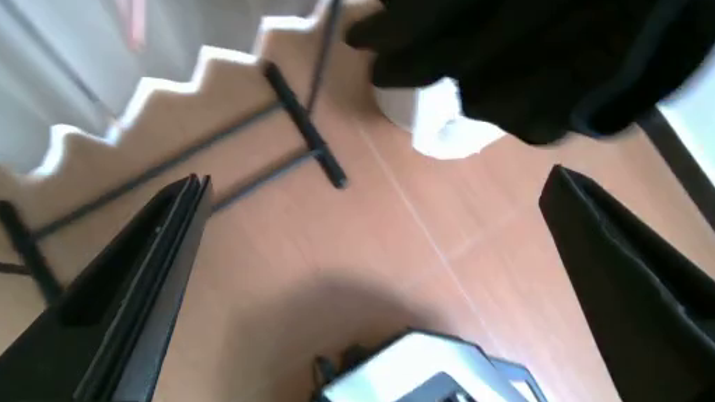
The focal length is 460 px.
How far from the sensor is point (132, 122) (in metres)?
1.194

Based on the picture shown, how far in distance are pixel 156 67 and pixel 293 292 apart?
25.93 inches

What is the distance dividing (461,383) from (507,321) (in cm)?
36.8

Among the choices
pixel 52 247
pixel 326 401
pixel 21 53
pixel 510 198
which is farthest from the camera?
pixel 510 198

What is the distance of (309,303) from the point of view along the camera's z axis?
1194 mm

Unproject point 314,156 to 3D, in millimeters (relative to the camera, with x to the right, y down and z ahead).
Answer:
(-119, -123, 1261)

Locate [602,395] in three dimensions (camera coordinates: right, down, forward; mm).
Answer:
(686, 546, 1296)

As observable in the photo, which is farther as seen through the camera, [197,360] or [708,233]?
[708,233]

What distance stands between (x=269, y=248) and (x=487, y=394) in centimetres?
62.4

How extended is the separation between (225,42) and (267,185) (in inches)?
15.83

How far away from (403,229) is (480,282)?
26.4cm

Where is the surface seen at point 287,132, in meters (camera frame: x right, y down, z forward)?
(-0.193, -0.190, 1.269)

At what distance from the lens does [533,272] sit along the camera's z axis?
133.4cm

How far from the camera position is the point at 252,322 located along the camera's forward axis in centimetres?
115.7

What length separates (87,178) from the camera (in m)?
1.143

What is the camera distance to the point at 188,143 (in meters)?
1.212

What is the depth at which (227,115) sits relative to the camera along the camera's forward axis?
1248 millimetres

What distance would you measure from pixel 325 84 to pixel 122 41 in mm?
545

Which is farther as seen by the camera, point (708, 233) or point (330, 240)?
point (708, 233)

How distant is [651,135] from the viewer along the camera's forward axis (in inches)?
58.53

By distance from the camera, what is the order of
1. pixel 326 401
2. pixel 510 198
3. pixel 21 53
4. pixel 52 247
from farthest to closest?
pixel 510 198 > pixel 52 247 > pixel 326 401 > pixel 21 53

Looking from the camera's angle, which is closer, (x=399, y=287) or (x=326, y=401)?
(x=326, y=401)

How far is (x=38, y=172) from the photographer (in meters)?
1.120
